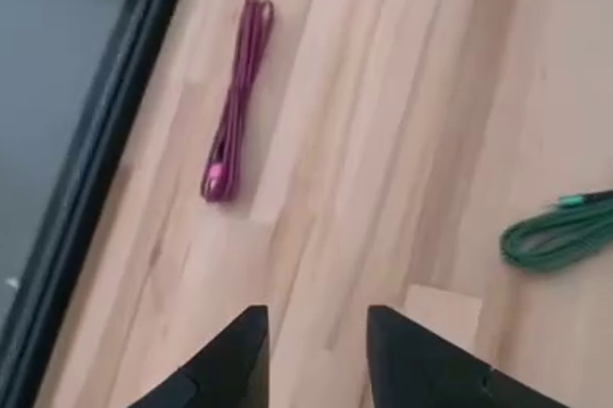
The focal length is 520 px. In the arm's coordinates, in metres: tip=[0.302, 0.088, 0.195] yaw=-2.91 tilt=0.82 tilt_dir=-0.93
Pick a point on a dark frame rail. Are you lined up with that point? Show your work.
Dark frame rail: at (94, 175)
Spot straight below the gripper: (442, 404)
Error right in the picture ~ -0.241 m
Error up in the picture ~ 0.181 m
Picture right, in the arm's axes = (cos(yaw), sin(yaw)) = (cos(-2.91), sin(-2.91)) = (-0.973, -0.230)
Picture up, in the arm's axes = (-sin(yaw), cos(yaw)) = (0.230, -0.973)
Move = error right * picture right + error up * picture up = -0.241 * (-0.973, -0.230) + 0.181 * (0.230, -0.973) = (0.276, -0.121) m
New position = tip + move = (0.302, 0.088) + (0.276, -0.121) = (0.578, -0.033) m
Length of the move = sqrt(0.276**2 + (-0.121)**2) = 0.301 m
Lined up (within 0.02 m)? 0.301 >= 0.02, so no
